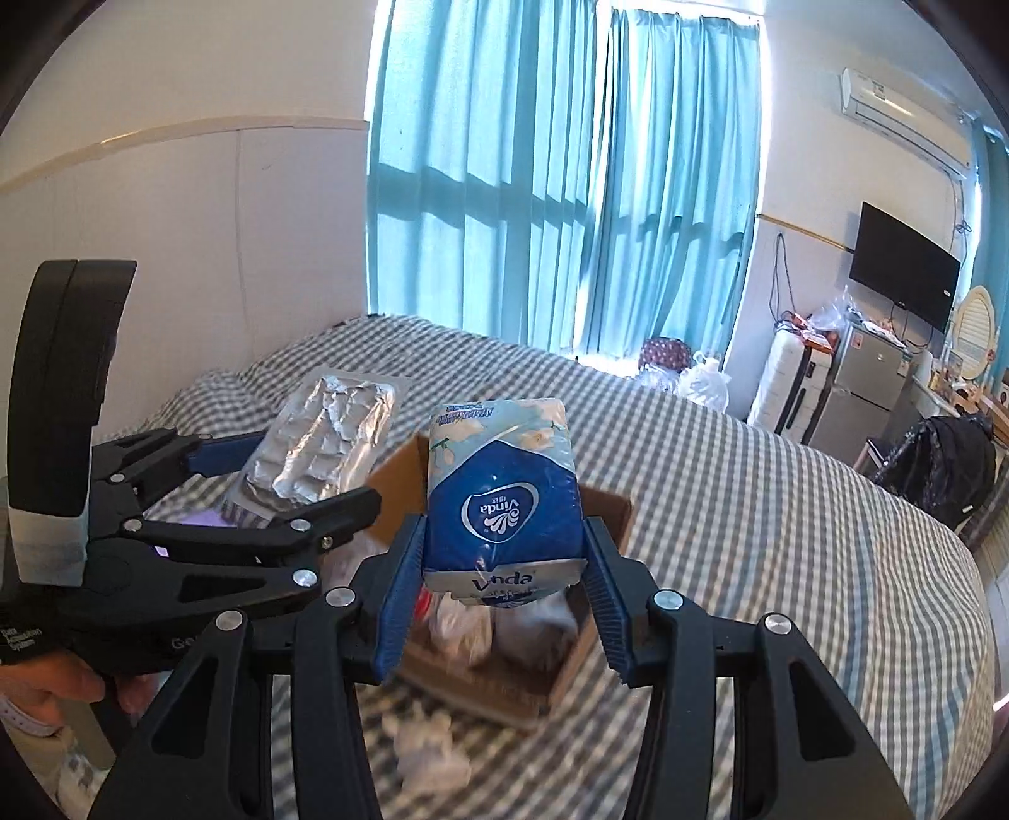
Judging by the image, how wide do you think the blue tissue pack at x=502, y=542 is?
[A] 2 cm
[B] 3 cm
[C] 5 cm
-> [C]
Roughly how far is the fridge at x=832, y=431 from the white plush toy at x=425, y=733 in the actual scene?
[A] 402 cm
[B] 198 cm
[C] 98 cm
-> [B]
